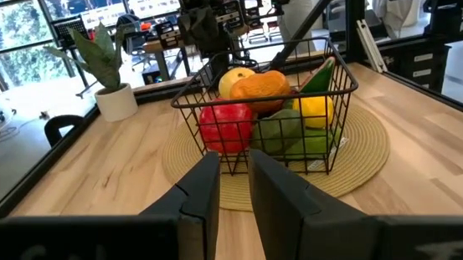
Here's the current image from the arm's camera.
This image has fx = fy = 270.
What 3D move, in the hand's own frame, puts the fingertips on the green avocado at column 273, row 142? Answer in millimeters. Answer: 74 to the right, then 98 down, then 224 forward
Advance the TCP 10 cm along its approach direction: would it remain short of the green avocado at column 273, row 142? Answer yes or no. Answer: Yes
